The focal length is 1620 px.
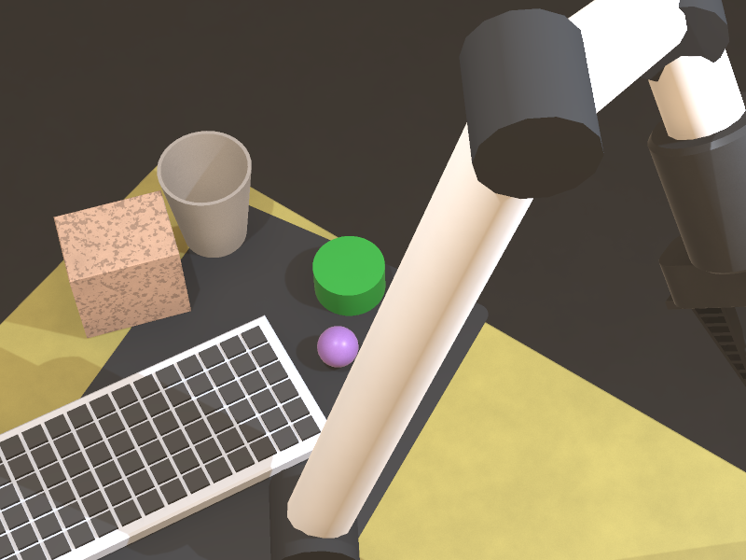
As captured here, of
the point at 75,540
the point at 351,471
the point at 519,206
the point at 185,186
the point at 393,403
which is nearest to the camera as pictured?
the point at 519,206

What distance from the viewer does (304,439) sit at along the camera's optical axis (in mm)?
1260

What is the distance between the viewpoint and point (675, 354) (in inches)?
79.29

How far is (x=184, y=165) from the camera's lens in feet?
4.445

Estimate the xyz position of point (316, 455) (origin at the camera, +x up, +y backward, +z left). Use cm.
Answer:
(-10.3, -95.0, 3.3)

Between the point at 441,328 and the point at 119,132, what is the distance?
4.890 ft

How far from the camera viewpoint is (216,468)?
124.7 cm

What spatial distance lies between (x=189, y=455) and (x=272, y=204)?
0.853 feet

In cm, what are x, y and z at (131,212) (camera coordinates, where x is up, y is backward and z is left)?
(5.4, -130.2, 19.3)

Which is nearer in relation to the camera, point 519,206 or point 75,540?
point 519,206

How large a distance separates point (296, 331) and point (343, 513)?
0.373 m

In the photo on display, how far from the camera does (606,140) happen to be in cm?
220.6

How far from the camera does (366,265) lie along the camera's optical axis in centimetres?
133.3

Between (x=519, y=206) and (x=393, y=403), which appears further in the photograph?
(x=393, y=403)

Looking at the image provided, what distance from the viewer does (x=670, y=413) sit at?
1.967 m

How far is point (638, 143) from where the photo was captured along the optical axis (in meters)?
2.202

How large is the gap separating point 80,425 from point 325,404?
0.193 m
